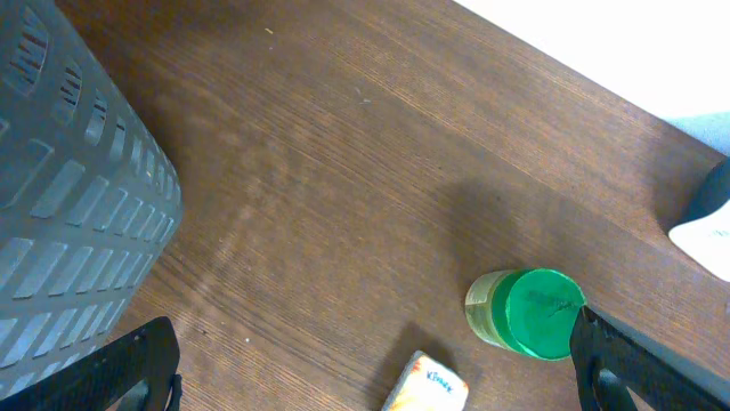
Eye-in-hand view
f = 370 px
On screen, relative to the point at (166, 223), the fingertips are lower.
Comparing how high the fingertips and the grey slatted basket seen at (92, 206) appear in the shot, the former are lower.
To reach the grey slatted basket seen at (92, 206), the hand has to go left.
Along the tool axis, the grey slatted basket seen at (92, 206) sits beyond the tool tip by 96 mm.
